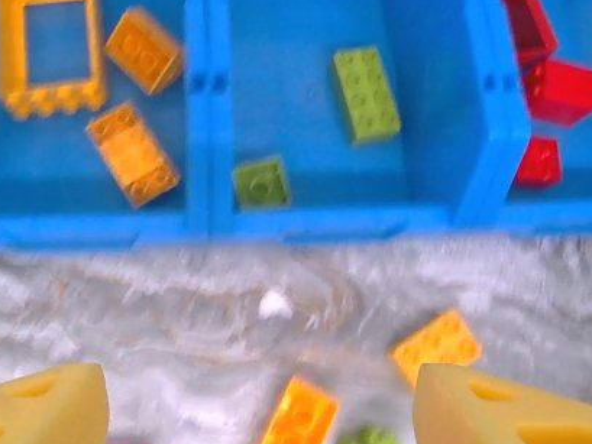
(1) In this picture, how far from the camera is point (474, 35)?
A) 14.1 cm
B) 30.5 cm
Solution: B
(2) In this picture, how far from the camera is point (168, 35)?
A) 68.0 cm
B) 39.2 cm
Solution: B
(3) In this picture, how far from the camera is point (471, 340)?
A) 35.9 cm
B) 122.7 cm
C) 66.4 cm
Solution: A
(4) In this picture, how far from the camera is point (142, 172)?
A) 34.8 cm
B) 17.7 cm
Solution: A
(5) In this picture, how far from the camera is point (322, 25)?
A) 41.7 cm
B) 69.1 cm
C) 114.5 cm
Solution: A
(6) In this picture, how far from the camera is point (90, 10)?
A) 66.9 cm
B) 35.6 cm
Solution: B
